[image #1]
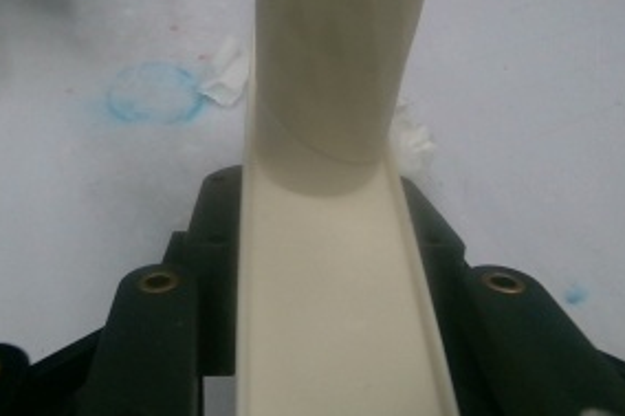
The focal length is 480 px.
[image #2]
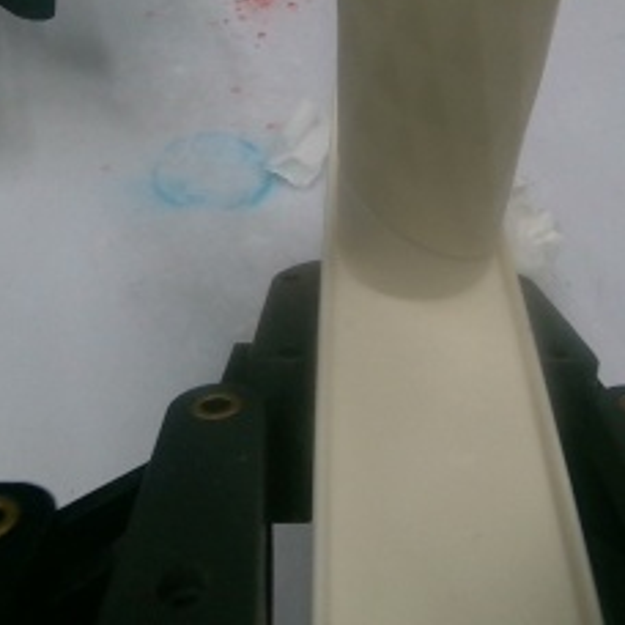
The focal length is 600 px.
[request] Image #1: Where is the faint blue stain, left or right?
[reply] left
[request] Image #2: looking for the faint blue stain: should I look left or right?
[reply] left
